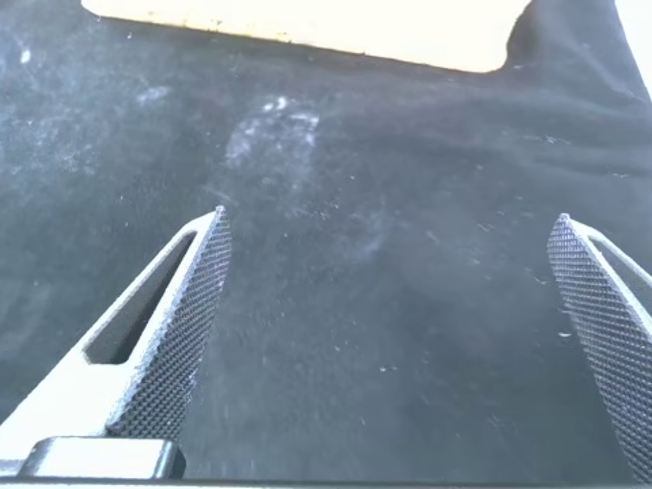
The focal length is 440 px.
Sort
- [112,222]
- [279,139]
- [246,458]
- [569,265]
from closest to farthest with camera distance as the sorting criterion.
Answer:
[569,265] → [246,458] → [112,222] → [279,139]

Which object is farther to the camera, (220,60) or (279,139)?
(220,60)

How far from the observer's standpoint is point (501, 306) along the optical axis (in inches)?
10.90

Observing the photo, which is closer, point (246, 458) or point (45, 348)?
point (246, 458)

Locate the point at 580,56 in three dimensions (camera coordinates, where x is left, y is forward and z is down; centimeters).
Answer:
(-25.0, 41.5, -18.5)

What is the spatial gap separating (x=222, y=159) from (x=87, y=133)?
0.10 meters

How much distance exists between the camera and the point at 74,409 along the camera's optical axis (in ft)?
0.24

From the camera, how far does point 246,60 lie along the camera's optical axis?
394 millimetres

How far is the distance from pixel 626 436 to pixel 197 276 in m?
0.10

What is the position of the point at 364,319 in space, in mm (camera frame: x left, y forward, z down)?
(-24, 271, 46)

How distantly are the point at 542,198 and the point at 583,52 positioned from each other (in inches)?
7.99

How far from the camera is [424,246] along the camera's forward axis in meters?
0.30

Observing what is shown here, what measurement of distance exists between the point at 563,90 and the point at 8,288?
0.46m

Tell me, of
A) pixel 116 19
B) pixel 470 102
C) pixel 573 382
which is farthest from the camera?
pixel 116 19

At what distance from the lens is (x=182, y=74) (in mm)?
382

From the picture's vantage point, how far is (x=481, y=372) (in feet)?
0.83

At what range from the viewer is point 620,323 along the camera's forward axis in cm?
9.3

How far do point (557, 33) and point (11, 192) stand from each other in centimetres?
49.6

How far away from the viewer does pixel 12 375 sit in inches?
9.87

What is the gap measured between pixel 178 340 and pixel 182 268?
0.056 feet

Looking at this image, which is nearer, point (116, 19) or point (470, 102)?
point (470, 102)

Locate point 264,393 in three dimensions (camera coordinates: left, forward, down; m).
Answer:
(0.034, 0.248, 0.083)

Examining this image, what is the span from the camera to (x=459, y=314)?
0.898 ft
